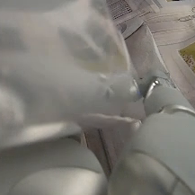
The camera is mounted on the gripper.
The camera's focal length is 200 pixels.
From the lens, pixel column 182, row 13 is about 787 mm away.
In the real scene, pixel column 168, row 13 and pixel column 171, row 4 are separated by 45 mm, point to point.
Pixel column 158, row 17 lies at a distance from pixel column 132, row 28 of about 103 mm.
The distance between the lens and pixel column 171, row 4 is 806 mm.
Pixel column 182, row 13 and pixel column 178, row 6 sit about 34 mm from each other.
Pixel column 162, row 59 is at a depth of 702 mm.
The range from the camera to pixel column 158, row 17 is 778 mm.
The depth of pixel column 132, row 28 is 765 mm.
